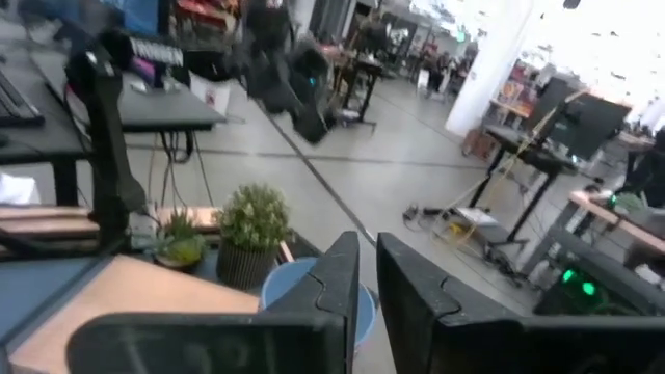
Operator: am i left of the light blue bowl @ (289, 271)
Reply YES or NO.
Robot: NO
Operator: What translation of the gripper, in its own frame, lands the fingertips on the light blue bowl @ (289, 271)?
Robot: left: 7.8 centimeters, down: 23.1 centimeters, forward: 32.3 centimeters
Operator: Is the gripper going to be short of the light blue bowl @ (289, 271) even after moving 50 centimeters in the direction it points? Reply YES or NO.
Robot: NO
